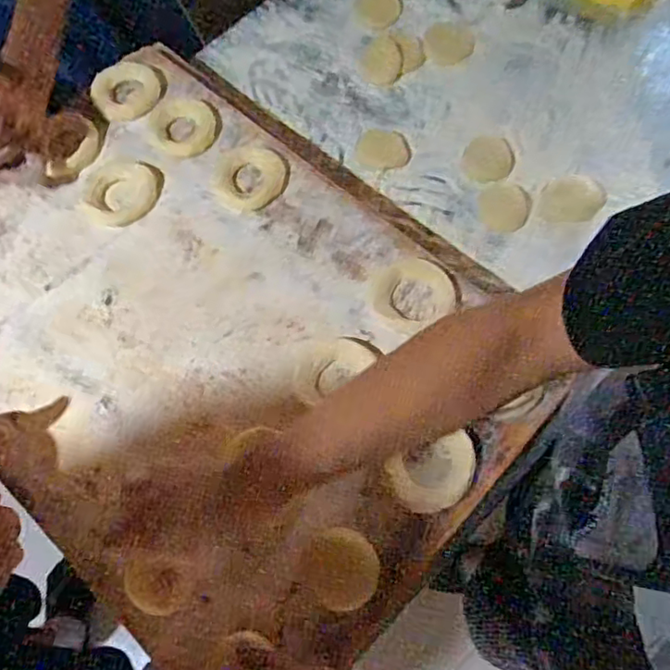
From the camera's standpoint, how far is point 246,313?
22.90 inches

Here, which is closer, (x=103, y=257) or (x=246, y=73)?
(x=103, y=257)

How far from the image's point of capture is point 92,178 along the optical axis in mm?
640

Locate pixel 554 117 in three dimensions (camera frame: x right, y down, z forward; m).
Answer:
(0.270, -0.268, 0.732)

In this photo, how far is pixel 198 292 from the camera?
593mm

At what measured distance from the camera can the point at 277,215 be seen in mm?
622

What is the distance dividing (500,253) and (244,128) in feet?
1.032

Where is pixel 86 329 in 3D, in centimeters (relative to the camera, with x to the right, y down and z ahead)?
(-24.5, -0.5, 58.8)

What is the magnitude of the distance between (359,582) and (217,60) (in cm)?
65.5

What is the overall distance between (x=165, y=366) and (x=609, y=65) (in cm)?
65.6

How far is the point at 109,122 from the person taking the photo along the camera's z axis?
2.184 feet

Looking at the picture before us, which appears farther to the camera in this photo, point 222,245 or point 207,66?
point 207,66

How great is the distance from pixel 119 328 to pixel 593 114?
0.605 meters

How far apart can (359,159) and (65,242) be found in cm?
34.6

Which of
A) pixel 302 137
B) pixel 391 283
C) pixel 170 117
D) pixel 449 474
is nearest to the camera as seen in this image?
pixel 449 474

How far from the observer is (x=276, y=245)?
60.8 centimetres

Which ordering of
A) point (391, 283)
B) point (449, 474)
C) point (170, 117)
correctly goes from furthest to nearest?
point (170, 117), point (391, 283), point (449, 474)

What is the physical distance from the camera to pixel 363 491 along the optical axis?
0.503 meters

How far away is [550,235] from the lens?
0.662 metres

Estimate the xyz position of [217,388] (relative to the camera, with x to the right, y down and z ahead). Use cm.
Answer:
(-10.9, 5.0, 55.7)

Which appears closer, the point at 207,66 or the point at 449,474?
the point at 449,474

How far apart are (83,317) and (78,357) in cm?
4.3

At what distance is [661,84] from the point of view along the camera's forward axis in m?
0.739
